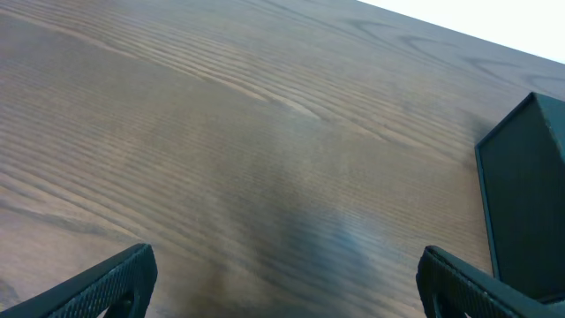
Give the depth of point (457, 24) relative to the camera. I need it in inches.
20.6 in
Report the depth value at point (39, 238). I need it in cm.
19.4 cm
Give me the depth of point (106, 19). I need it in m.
0.362 m
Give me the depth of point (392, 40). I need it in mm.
456 mm
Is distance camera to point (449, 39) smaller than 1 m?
Yes
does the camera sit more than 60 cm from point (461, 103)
No
